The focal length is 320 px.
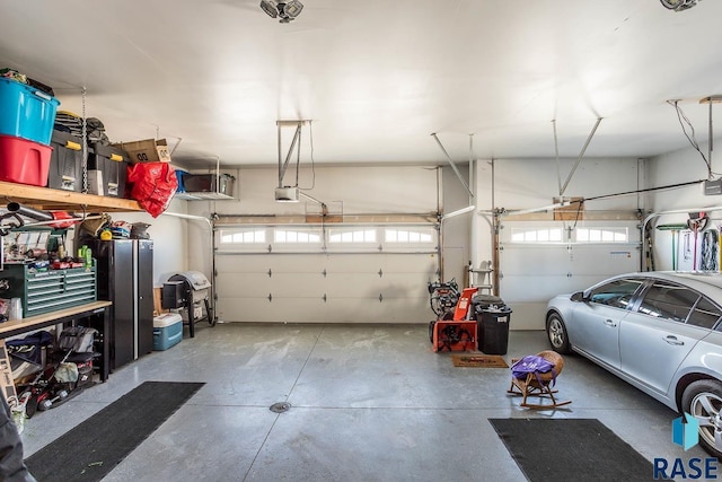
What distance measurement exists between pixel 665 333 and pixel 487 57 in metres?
2.86

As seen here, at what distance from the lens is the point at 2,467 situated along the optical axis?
94 centimetres

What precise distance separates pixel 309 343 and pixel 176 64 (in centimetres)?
415

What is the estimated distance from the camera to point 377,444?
2631mm

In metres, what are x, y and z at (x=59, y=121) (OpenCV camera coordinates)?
(-2.82, -1.12, 3.00)

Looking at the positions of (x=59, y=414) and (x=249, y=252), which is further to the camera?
(x=249, y=252)

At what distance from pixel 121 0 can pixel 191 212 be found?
5367 mm

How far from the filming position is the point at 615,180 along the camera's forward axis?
5855mm

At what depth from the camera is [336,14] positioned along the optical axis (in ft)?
6.56

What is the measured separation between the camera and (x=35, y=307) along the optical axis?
323cm

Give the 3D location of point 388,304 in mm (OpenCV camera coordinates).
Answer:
(554, 1266, 6426)

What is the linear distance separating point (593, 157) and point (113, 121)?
24.5ft

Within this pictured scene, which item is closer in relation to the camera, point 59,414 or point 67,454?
point 67,454

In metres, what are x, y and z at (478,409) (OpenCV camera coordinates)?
(1.16, 1.66, 3.16)

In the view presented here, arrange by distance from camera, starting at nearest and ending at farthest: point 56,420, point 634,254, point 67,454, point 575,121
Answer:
point 67,454
point 56,420
point 575,121
point 634,254

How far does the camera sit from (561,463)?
2.40m

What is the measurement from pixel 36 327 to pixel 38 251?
1.04 metres

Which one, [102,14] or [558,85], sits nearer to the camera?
[102,14]

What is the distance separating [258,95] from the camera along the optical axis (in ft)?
10.3

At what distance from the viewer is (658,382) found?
9.52 feet

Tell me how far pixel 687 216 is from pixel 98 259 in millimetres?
8508

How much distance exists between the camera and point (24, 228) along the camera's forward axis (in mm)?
3430

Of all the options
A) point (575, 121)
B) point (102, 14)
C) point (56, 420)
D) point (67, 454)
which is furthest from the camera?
point (575, 121)
